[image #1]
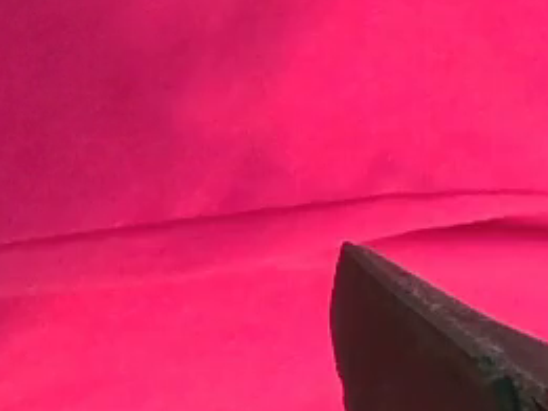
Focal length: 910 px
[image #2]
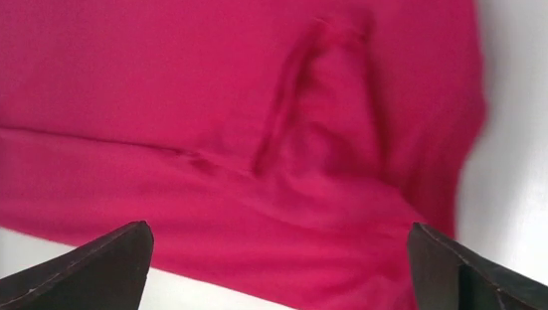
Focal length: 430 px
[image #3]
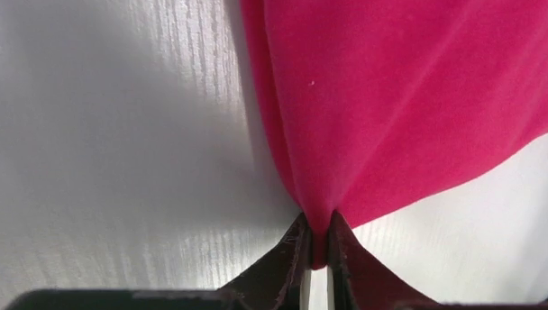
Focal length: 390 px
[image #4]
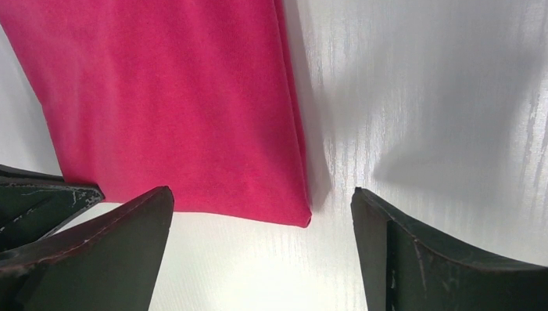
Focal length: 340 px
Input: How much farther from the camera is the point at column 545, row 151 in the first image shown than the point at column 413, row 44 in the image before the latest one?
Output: 13.4 cm
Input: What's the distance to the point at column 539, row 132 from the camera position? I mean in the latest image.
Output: 12.0 cm
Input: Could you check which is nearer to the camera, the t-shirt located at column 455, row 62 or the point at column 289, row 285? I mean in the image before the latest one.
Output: The point at column 289, row 285
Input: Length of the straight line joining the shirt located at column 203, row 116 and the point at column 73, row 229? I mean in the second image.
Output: 20.0 cm
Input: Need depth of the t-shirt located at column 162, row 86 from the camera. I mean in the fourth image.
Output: 18.7 cm
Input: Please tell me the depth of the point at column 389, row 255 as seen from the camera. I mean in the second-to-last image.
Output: 19.7 cm
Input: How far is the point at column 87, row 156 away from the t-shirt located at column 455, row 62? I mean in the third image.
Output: 12.3 cm
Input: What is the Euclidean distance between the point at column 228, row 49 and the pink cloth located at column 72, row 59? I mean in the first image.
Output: 3.4 cm
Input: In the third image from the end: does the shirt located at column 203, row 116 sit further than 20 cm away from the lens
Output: Yes
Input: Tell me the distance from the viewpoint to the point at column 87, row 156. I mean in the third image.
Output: 10.2 cm
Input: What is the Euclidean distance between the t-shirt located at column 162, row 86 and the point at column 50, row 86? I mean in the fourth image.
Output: 11.4 cm
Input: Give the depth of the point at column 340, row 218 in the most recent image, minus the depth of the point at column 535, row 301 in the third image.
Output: -24.3 cm
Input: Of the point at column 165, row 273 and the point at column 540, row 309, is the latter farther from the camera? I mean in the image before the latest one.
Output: No
